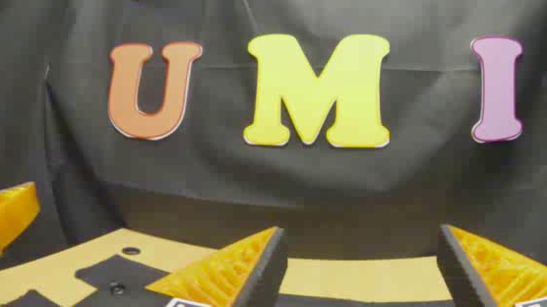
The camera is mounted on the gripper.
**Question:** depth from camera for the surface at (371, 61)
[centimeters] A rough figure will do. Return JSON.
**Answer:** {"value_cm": 68}

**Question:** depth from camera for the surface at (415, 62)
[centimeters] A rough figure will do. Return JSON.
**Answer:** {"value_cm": 66}

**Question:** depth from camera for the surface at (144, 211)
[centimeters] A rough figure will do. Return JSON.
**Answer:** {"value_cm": 84}

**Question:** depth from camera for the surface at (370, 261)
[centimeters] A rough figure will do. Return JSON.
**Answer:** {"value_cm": 77}

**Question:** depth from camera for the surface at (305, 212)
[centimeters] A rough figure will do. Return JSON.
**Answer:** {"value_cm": 77}

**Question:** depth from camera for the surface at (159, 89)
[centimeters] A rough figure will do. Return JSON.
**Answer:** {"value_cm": 77}

